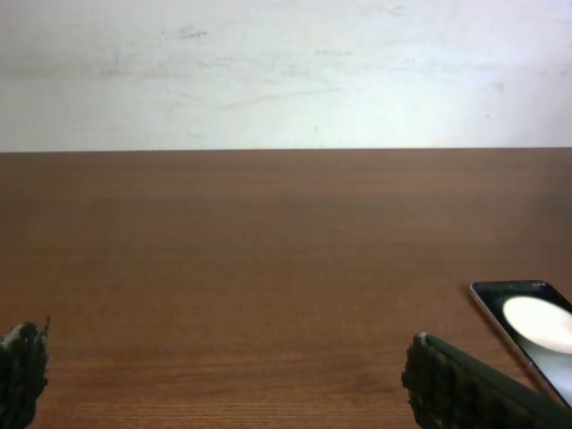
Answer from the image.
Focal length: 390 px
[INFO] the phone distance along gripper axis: 141 millimeters.
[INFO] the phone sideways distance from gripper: Right 246 millimeters.
